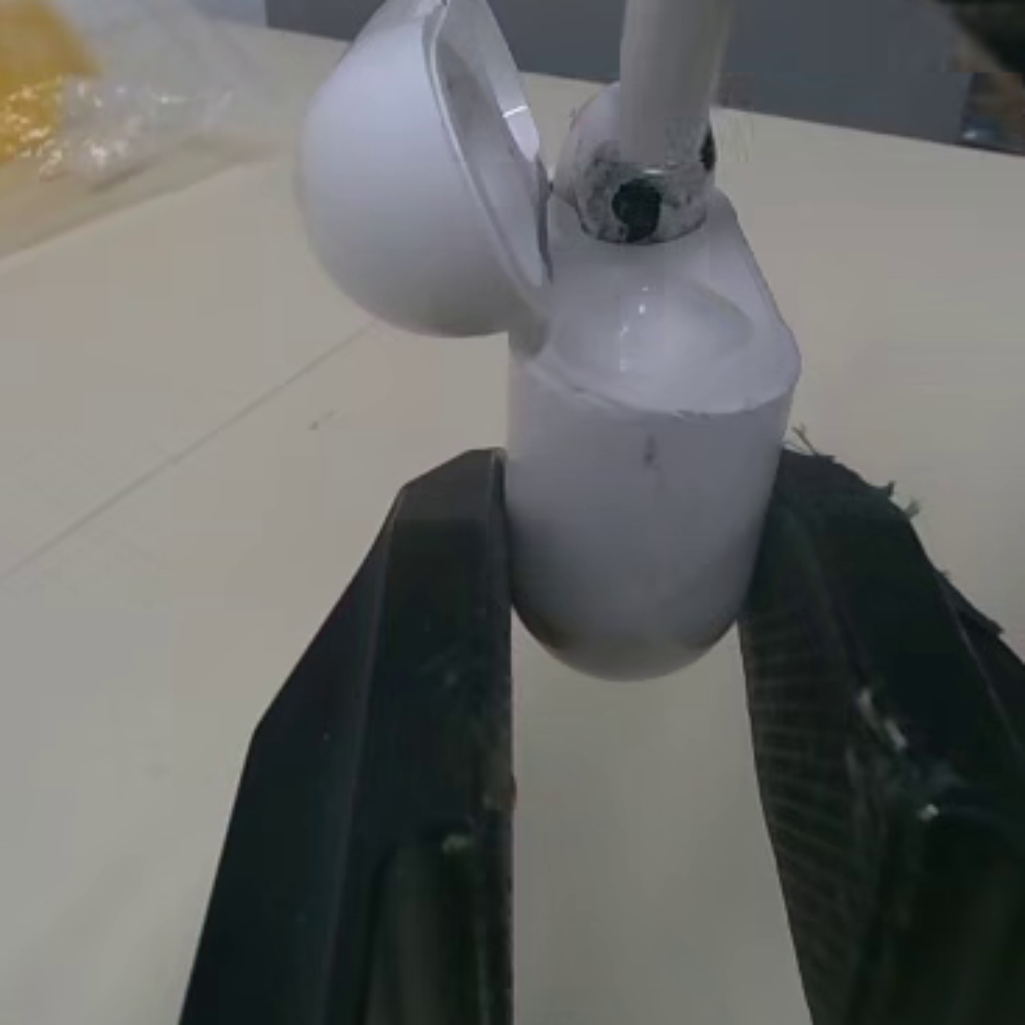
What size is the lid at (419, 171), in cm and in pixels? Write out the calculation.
Actual span ≈ 2.2 cm
Opposite edges: (386, 4), (451, 332)
Apparent span = √((451 − 386)² + (332 − 4)²) = 334 px
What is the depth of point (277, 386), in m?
0.35
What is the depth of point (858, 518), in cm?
7.6
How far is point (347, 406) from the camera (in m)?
0.34
